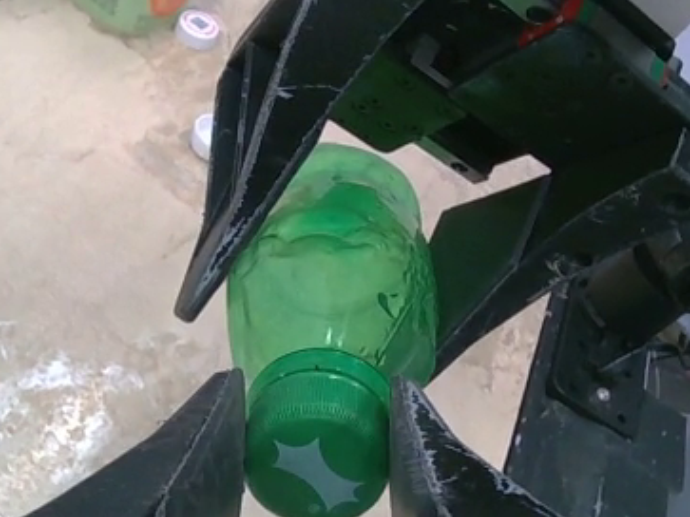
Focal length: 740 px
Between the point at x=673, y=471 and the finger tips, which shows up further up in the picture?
the finger tips
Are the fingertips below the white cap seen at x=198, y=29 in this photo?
yes
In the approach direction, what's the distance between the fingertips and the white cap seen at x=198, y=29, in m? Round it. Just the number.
0.40
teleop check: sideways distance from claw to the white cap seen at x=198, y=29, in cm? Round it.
left 10
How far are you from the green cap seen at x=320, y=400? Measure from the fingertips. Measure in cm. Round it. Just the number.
1
